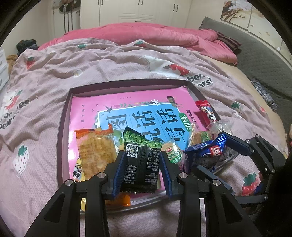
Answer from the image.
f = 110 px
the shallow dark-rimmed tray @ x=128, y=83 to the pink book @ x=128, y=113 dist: 7.6 cm.
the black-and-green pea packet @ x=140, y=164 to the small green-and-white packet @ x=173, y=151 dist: 6.2 cm.
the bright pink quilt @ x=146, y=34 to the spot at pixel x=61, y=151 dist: 67.9 cm.
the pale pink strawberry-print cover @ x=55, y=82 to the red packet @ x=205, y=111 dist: 39.8 cm.
